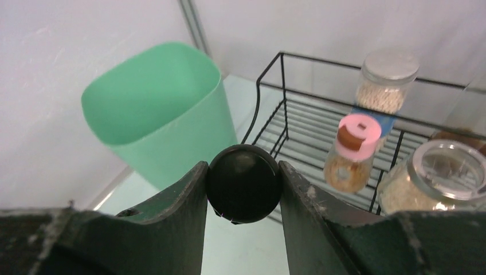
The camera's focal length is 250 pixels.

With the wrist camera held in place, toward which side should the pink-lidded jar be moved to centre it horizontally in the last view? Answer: left
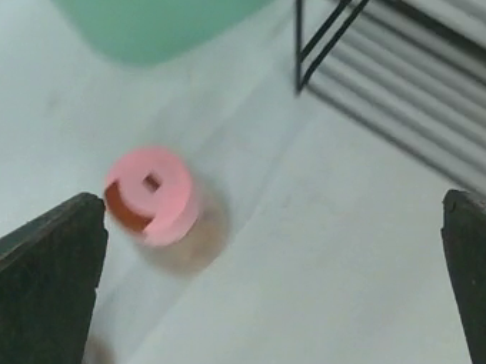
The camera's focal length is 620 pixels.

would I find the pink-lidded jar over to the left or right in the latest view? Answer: left
